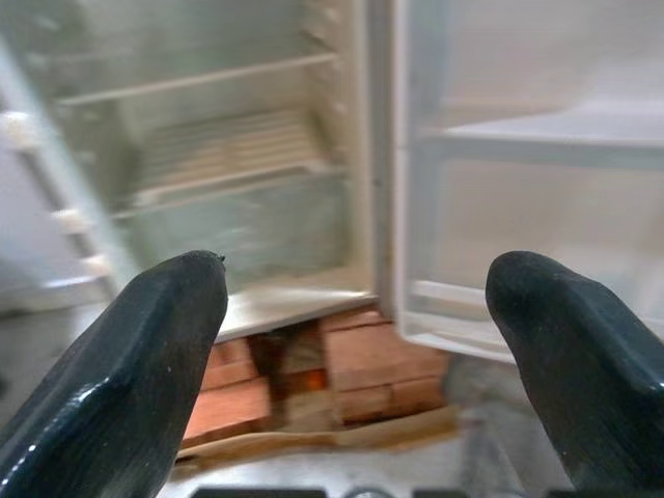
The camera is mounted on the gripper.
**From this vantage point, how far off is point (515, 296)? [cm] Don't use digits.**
nine centimetres

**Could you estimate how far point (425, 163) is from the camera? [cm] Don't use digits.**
forty-seven centimetres

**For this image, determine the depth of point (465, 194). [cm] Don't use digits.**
forty-nine centimetres

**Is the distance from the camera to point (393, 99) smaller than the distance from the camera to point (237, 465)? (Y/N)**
Y

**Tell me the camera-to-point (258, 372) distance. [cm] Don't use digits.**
eighty-six centimetres

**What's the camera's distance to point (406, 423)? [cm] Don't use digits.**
seventy-nine centimetres

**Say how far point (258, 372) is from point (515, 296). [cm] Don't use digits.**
eighty-three centimetres

